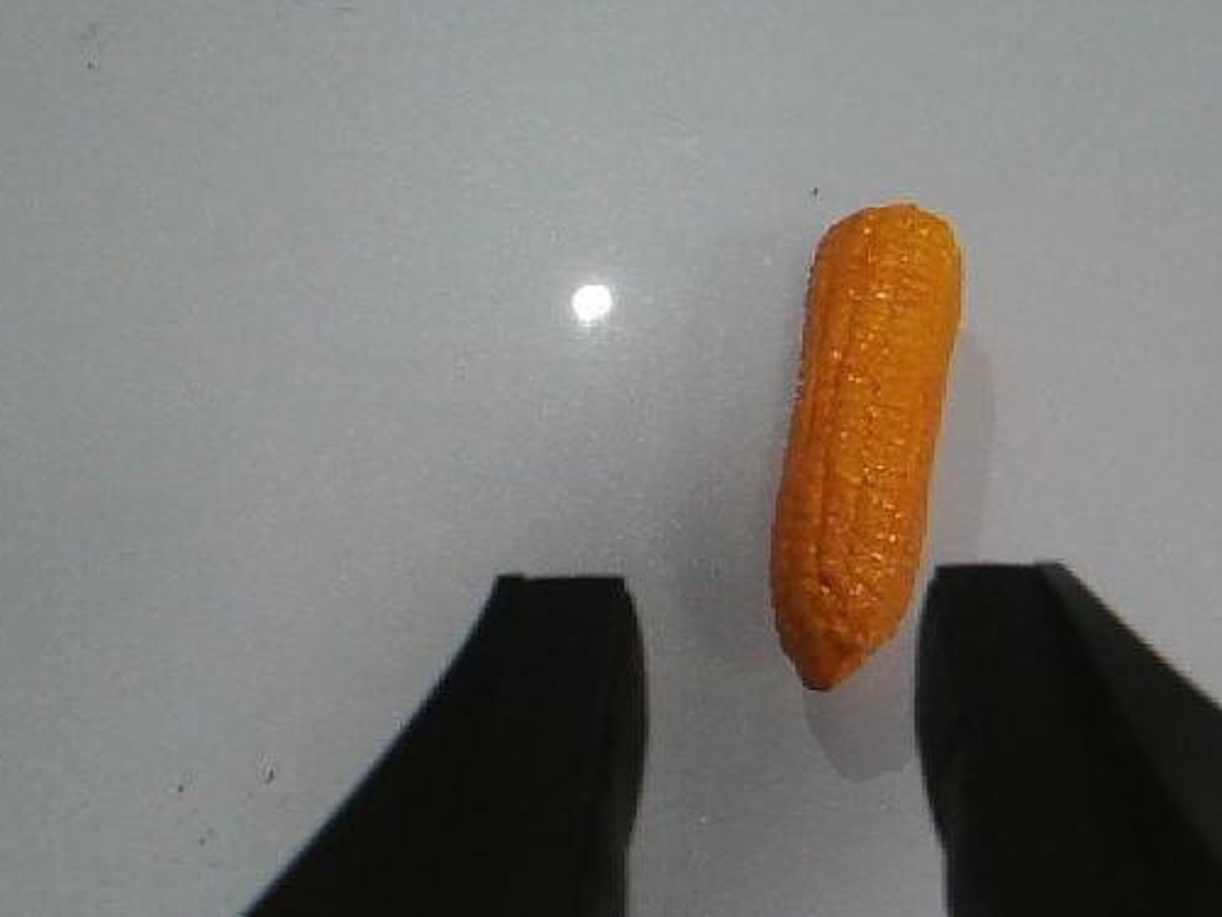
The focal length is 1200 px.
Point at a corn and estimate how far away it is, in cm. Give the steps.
Location: (879, 332)
Edge pixels: (825, 688), (899, 205)
Apparent size = √((899 − 825)² + (688 − 205)²) = 489 px
Physical size ≈ 13.4 cm
Depth = focal length × physical size ÷ apparent size = 1200 × 13.4 ÷ 489 = 32.9 cm
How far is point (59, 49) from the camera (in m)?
0.45
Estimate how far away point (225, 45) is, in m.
0.44
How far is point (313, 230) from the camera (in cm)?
40.1
